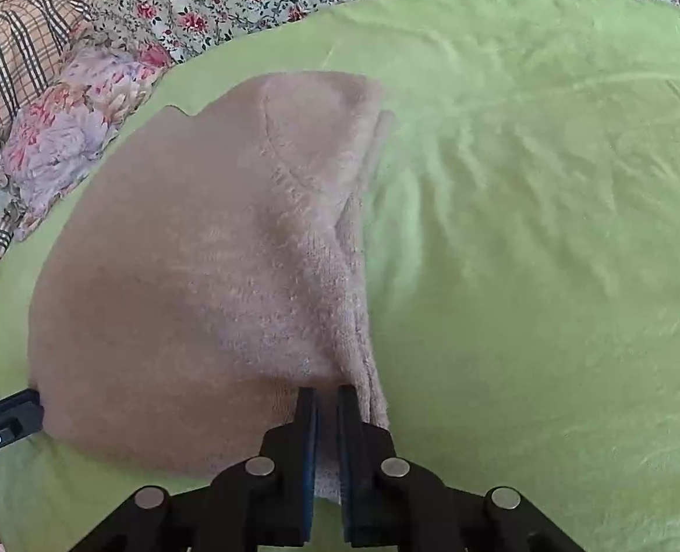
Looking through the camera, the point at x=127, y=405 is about 12.4 centimeters away.
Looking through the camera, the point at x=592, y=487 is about 7.0 centimeters away.
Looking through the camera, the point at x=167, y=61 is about 55.4 centimeters away.
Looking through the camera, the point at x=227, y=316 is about 12.1 centimeters away.
